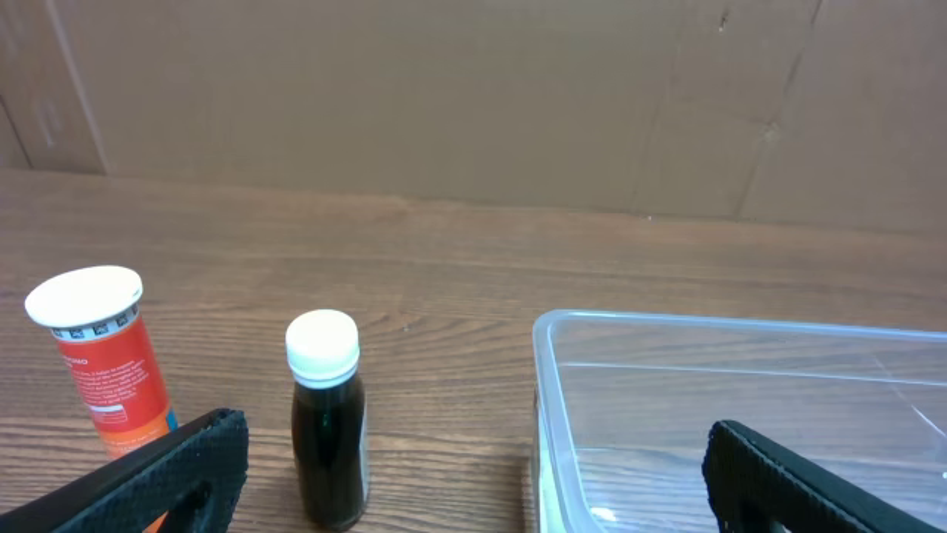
Does the dark bottle lie left or right of the jaws?
left
Moving forward 17 centimetres along where it's aimed, does the hand stay short of the dark bottle? (yes/no)
no
How far are you from the container at (836, 387)? Measure from the fingertips. (in cm) A rough figure will do.
28
